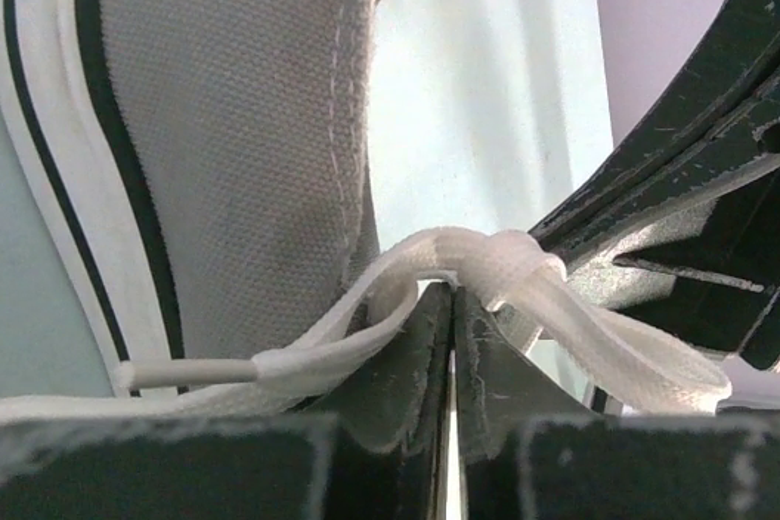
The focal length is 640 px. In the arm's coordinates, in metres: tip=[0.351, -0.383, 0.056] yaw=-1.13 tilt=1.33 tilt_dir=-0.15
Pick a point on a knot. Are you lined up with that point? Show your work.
Knot: pixel (508, 256)
Going straight down, the gripper lands at: (277, 291)
Gap right in the image ≈ -0.026 m (measured in the arm's xy plane; from this camera angle, the point appears right of the landing spot)
Gap up in the image ≈ 0.009 m
Image right, in the arm's axes = (cos(yaw), sin(yaw)) = (cos(-1.13), sin(-1.13)) = (0.427, -0.904)
Image up, in the arm's axes = (-sin(yaw), cos(yaw)) = (0.904, 0.427)
Move = gap right × image right + gap up × image up = -0.026 × (0.427, -0.904) + 0.009 × (0.904, 0.427) = (-0.003, 0.027) m
Goal = tip + move = (0.351, -0.383) + (-0.003, 0.027) = (0.348, -0.356) m
Length of the move = √((-0.003)² + 0.027²) = 0.027 m
Lined up (within 0.02 m)? 0.027 ≥ 0.02, so no
